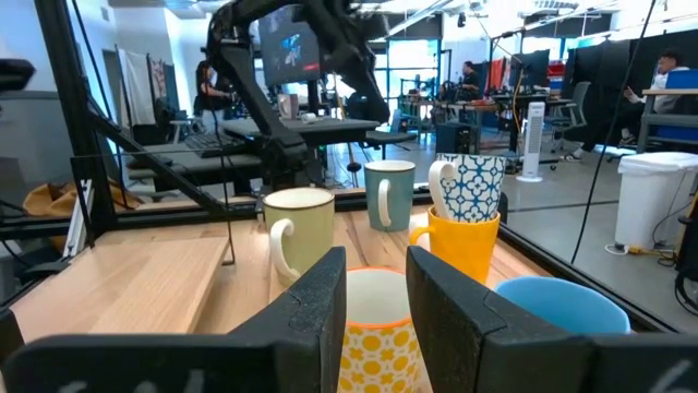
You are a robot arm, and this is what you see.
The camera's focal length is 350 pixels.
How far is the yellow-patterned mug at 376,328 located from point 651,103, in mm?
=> 4702 mm
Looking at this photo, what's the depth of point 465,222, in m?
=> 0.454 m
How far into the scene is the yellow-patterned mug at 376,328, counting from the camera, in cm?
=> 23.1 cm
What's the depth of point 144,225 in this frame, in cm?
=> 72.8 cm
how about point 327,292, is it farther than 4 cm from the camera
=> yes
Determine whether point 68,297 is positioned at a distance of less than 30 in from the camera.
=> yes
